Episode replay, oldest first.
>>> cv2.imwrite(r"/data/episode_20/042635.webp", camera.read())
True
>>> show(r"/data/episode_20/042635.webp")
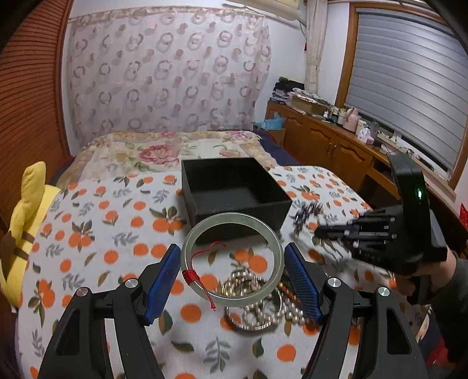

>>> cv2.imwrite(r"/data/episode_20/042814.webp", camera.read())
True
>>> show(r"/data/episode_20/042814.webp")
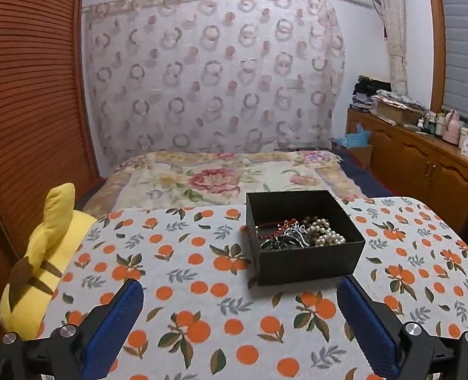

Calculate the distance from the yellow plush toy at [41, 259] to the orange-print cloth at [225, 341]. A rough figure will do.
The distance is about 43 centimetres.

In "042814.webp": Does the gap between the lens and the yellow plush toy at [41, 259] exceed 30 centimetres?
Yes.

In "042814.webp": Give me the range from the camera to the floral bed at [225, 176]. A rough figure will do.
124 centimetres from the camera.

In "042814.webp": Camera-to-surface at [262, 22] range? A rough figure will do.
The surface at [262, 22] sits about 173 centimetres away.

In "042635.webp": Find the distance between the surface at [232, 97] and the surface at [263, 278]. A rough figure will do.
It comes to 215 centimetres.

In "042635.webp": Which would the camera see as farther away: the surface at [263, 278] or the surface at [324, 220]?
The surface at [324, 220] is the farther one.

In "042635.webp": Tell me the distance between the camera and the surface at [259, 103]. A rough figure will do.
It's 217 centimetres away.

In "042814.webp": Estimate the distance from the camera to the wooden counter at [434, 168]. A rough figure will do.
That's 115 centimetres.

